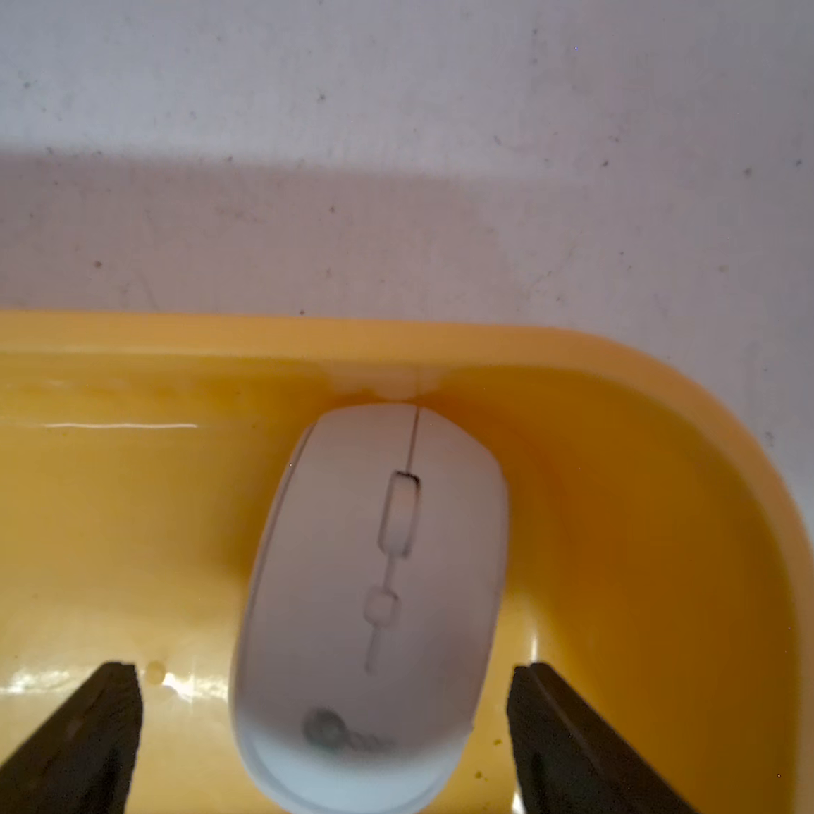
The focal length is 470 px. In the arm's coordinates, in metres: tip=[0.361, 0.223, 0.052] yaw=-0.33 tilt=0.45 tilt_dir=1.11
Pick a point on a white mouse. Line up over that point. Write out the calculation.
White mouse: pixel (375, 585)
Spot straight below the gripper: (341, 692)
Offset right in the image ≈ 0.006 m
Offset up in the image ≈ 0.023 m
Image right, in the arm's axes = (cos(yaw), sin(yaw)) = (cos(-0.33), sin(-0.33)) = (0.946, -0.324)
Image up, in the arm's axes = (-sin(yaw), cos(yaw)) = (0.324, 0.946)
Move = offset right × image right + offset up × image up = 0.006 × (0.946, -0.324) + 0.023 × (0.324, 0.946) = (0.013, 0.020) m
Target = tip + move = (0.361, 0.223) + (0.013, 0.020) = (0.374, 0.243) m
Distance to move = √(0.013² + 0.020²) = 0.024 m
Lined up already (within 0.02 m)? 0.024 ≥ 0.02, so no
